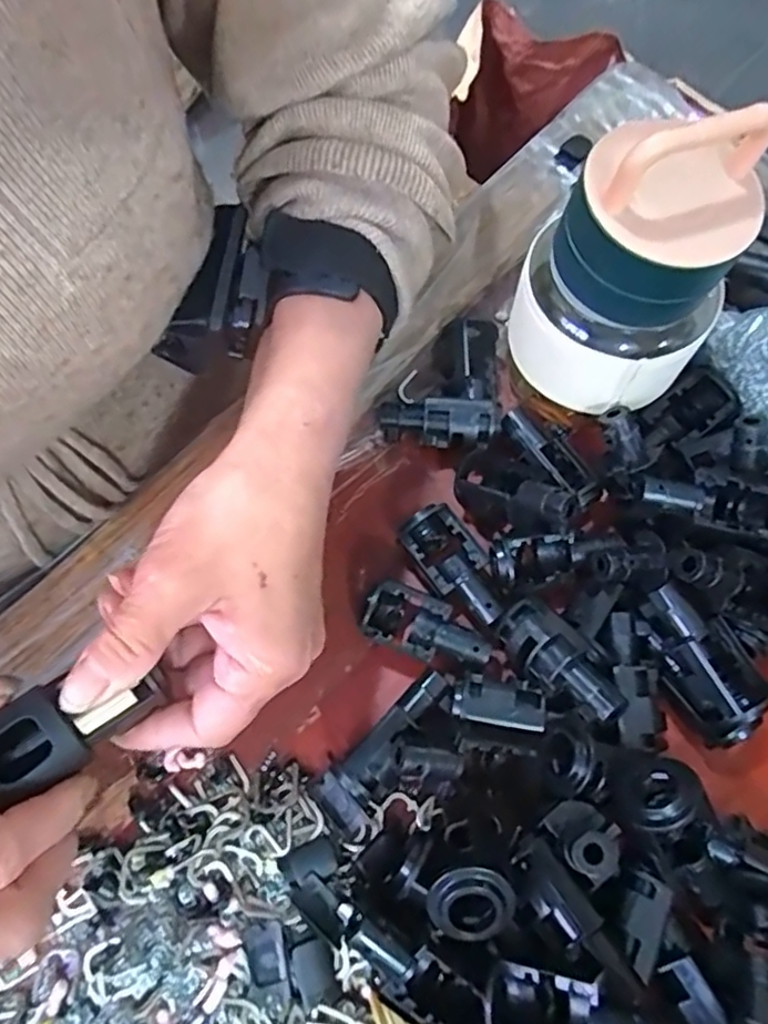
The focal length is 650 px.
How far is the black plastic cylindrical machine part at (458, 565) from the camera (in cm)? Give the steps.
Edge pixels: (413, 514), (496, 622)
Physical size ~ 5.7 cm
Size in the image = sqrt((496 - 413)**2 + (622 - 514)**2) = 136 px
Distance from the camera = focal length * physical size / size in the image = 650 * 5.7 / 136 = 27.2 cm
